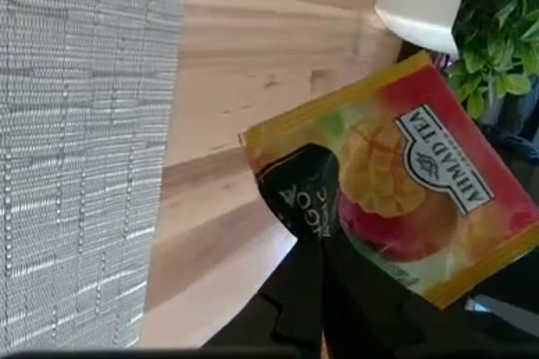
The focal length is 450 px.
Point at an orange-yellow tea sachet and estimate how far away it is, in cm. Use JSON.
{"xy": [381, 170], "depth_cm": 12.0}
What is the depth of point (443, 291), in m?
0.114
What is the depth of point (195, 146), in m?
0.239
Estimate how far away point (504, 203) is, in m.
0.121
